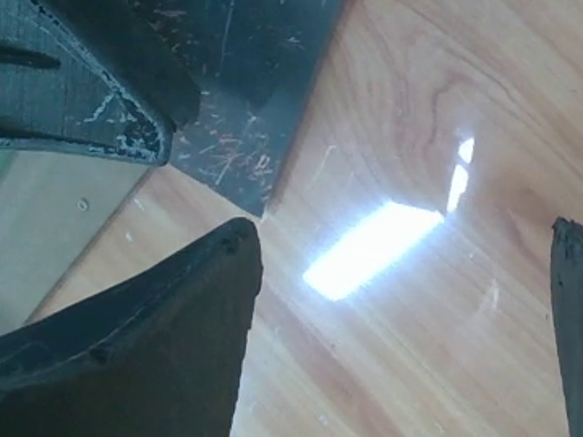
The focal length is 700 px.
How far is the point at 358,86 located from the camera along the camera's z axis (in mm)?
220

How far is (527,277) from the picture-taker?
204 millimetres

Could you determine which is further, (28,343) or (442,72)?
(442,72)

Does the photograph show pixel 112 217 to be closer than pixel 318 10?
No

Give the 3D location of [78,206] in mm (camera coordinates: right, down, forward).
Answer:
(-81, -6, 294)

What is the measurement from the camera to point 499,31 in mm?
192

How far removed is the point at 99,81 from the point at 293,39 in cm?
6.6

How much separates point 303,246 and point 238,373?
0.106m

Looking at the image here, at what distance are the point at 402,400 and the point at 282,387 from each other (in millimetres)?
48

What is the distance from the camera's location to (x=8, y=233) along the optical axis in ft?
1.036

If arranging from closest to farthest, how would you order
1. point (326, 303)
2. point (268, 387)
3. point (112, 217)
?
point (326, 303), point (268, 387), point (112, 217)

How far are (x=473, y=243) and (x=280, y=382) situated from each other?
94 millimetres

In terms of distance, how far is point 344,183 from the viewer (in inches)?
9.11

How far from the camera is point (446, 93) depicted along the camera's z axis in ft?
0.674

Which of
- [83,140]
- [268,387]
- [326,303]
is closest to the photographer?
[83,140]

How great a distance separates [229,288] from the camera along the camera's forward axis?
13.2cm

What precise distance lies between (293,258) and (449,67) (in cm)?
8.8

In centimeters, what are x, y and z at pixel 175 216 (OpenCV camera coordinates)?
(-4.1, -0.2, 27.3)

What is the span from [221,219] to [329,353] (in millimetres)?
62

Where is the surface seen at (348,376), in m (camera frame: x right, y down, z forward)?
(0.021, 0.054, 0.247)

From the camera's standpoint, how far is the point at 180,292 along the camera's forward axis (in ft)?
0.359

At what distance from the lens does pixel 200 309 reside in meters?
0.118

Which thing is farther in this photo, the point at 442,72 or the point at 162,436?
the point at 442,72
